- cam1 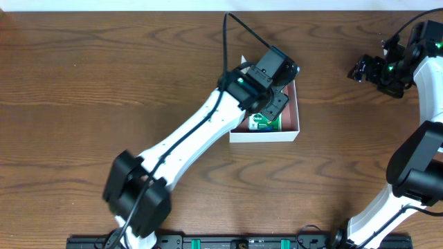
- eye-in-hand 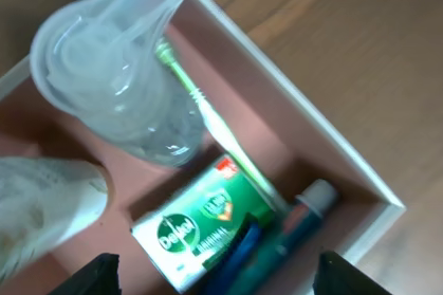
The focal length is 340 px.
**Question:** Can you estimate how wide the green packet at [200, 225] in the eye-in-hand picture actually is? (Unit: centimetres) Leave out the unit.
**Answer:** 5.1

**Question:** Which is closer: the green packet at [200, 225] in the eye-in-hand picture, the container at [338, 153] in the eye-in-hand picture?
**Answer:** container

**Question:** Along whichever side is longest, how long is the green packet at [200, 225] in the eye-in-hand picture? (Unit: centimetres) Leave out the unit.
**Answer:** 8.8

